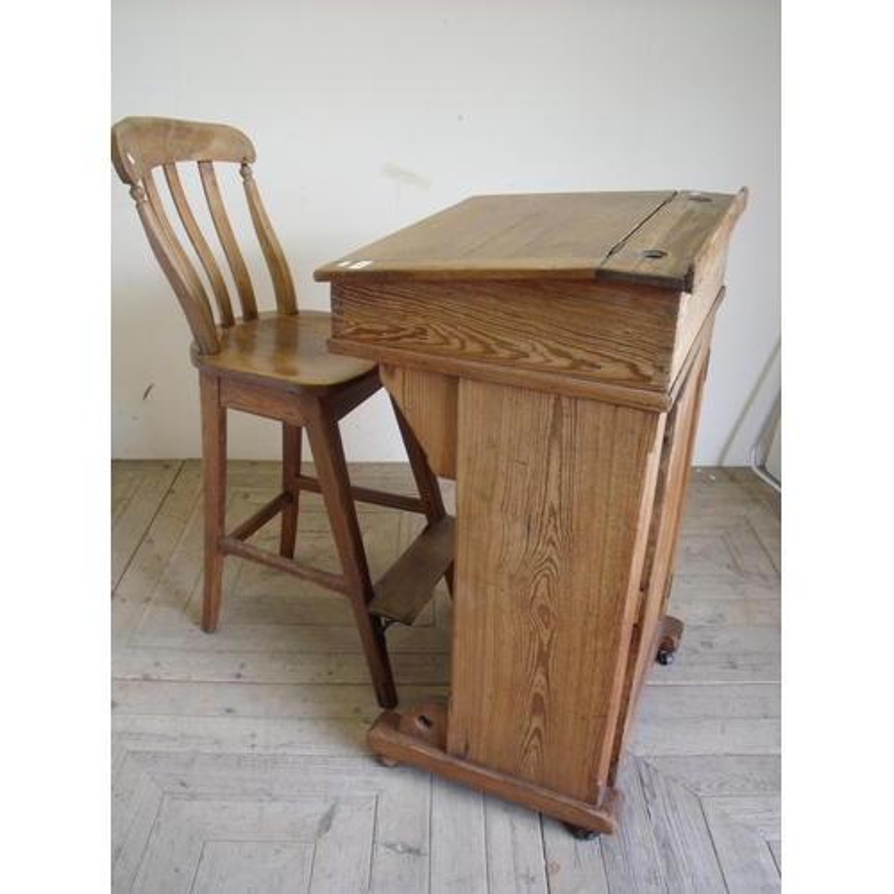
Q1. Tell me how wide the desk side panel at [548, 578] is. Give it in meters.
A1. It measures about 0.305 meters.

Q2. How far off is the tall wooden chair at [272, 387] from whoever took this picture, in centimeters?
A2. Looks like 202.3 centimeters.

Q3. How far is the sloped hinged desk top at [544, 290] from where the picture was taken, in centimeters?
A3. 154.3 centimeters, roughly.

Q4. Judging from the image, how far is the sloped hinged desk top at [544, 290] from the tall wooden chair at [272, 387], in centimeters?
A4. Straight line: 68.7 centimeters.

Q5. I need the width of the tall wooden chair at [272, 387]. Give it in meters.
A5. The tall wooden chair at [272, 387]: about 0.364 meters.

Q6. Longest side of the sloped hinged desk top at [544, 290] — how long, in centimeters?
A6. I'd guess 59.7 centimeters.

